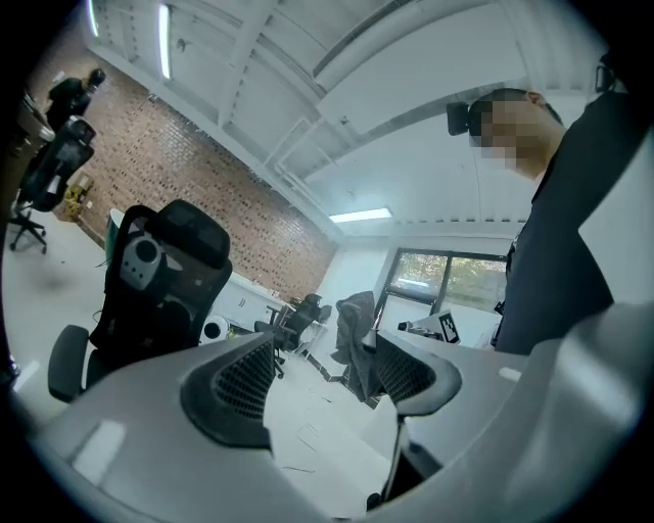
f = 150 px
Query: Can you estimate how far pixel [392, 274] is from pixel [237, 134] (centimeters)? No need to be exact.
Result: ~383 cm.
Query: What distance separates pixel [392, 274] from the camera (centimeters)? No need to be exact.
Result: ~271 cm.
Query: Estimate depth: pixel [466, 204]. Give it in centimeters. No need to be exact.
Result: ~155 cm.
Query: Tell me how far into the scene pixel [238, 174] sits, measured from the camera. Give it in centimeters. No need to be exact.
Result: ~222 cm.
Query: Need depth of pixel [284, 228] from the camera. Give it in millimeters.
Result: ~2858 mm.
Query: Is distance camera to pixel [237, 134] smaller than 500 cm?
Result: Yep.
